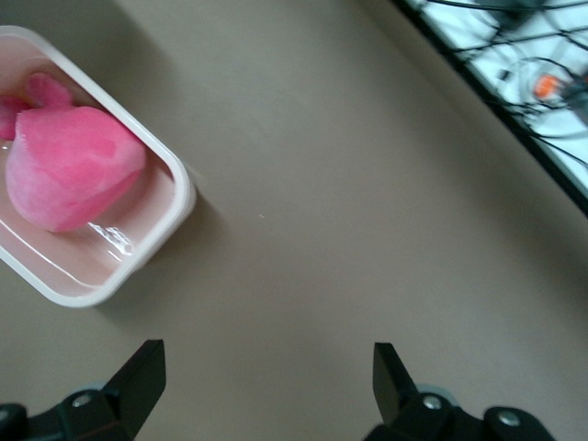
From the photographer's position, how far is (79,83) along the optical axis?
1.394 ft

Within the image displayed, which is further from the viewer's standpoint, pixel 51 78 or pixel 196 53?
pixel 196 53

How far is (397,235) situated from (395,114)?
0.637 feet

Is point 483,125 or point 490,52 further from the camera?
point 483,125

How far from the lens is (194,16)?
56.6 cm

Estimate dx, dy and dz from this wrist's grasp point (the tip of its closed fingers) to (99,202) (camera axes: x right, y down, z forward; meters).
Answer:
(-0.247, -0.085, 0.300)

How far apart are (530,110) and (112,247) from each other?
668mm

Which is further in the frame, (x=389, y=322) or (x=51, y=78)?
(x=389, y=322)

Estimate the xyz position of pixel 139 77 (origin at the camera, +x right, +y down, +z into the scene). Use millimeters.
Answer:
(-252, -232, 567)

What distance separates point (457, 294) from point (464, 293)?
1.1 centimetres

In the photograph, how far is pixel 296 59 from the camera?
56.7cm

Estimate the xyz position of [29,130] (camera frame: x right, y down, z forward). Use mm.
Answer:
(-322, -111, 425)

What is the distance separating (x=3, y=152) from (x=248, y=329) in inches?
18.64

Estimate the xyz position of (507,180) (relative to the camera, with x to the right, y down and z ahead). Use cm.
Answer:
(34.0, -6.7, 56.8)

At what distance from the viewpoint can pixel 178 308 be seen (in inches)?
22.45

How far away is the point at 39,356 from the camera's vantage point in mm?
573

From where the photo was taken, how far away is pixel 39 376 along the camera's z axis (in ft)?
1.880

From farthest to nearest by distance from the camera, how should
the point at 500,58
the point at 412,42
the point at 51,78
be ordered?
1. the point at 412,42
2. the point at 500,58
3. the point at 51,78

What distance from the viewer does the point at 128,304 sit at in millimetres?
571

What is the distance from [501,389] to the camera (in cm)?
57.0

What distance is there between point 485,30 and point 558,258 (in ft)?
1.220

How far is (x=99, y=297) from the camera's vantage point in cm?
41.9

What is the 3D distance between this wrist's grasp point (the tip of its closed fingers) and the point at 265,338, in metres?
0.428

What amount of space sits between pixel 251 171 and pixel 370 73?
9.71 inches

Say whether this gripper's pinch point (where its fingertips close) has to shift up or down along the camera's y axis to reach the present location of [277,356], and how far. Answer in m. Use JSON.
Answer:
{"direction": "down", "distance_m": 0.157}

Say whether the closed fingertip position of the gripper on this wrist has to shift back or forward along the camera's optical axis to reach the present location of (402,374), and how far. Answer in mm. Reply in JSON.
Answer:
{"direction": "back", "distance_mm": 43}

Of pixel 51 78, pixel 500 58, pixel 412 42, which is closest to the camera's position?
pixel 51 78
